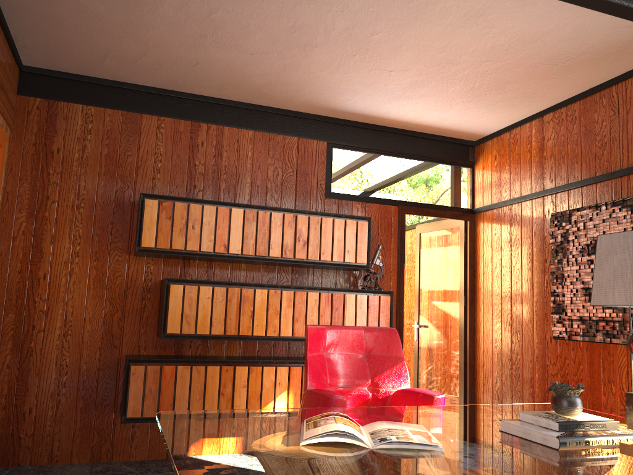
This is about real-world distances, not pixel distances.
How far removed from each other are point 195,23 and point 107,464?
277 centimetres

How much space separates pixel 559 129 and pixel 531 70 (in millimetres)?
674

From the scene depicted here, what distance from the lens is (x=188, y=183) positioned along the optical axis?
13.0ft

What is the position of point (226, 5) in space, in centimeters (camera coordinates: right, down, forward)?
(-47, -120, 284)

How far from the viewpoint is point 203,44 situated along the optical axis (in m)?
3.27

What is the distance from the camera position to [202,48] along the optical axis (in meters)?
3.32

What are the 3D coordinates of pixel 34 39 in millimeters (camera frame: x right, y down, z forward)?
(-1695, -1189, 3300)

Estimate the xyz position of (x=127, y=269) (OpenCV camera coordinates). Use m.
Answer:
(-1.29, 0.22, 3.76)

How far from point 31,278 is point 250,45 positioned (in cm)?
204

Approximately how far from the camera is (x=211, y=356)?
3815 mm

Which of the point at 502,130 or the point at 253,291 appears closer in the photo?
the point at 253,291

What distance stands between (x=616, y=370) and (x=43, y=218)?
374 cm

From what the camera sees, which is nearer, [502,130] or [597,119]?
[597,119]

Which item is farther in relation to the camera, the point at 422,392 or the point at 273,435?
the point at 422,392

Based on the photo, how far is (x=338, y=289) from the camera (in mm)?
3950

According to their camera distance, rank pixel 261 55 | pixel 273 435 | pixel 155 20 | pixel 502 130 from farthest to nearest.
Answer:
pixel 502 130, pixel 261 55, pixel 155 20, pixel 273 435

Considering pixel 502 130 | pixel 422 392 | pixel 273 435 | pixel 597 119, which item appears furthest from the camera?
pixel 502 130

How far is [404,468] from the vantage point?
141cm

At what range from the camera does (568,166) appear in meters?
3.81

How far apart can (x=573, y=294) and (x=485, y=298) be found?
1.01 meters

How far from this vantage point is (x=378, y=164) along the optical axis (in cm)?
454

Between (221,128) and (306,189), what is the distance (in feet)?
2.59

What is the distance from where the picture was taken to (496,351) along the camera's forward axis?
436 cm
